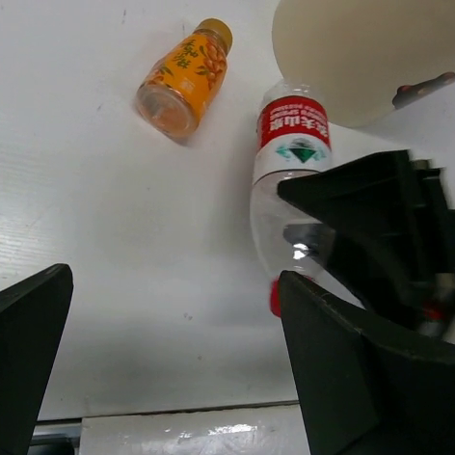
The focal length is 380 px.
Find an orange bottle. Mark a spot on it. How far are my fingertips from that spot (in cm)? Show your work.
Where the fingertips would meet: pixel (172, 277), depth: about 14.9 cm
Orange bottle: pixel (178, 91), depth: about 31.4 cm
Ahead = object depth - fingertip depth = 31.4 - 14.9 = 16.5 cm
Right of the fingertips: about -0.2 cm
Down from the fingertips: about -13.6 cm
Straight-line distance = sqrt(ahead^2 + right^2 + down^2) = sqrt(16.5^2 + (-0.2)^2 + (-13.6)^2) = 21.4 cm
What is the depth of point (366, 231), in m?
0.22
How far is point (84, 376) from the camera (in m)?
0.31
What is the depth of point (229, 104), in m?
0.41
